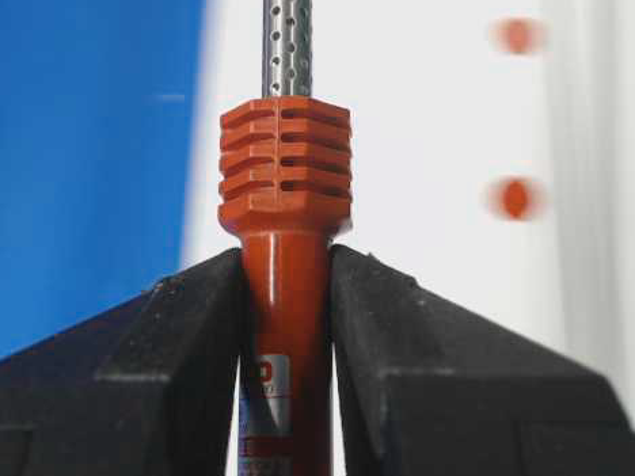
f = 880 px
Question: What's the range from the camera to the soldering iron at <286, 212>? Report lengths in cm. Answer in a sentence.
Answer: Measured from the camera, the soldering iron at <286, 212> is 14.5 cm away.

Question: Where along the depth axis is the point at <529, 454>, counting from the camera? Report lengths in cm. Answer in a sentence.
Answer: The depth of the point at <529, 454> is 7.5 cm.

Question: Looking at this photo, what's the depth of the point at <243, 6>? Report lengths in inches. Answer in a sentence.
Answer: In this image, the depth of the point at <243, 6> is roughly 13.9 in.

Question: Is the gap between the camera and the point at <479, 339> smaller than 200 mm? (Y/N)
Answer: Y.

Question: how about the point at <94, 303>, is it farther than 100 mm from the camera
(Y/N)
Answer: Y.

